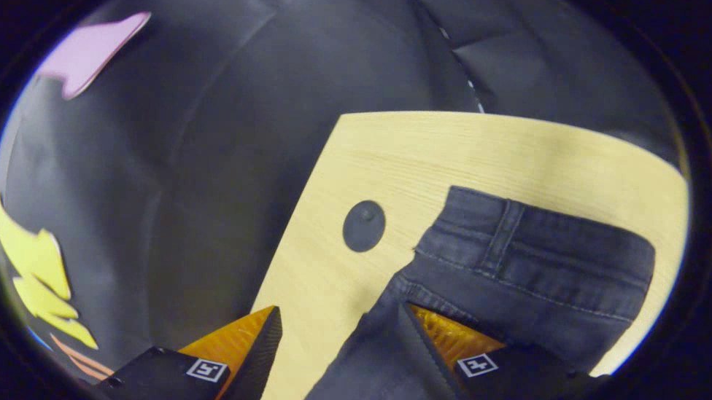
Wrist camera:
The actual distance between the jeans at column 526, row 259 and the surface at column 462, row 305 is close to 4.7 centimeters.
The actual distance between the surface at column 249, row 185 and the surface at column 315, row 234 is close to 13.1 centimeters.
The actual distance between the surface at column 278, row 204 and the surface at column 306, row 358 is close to 25.2 centimeters.
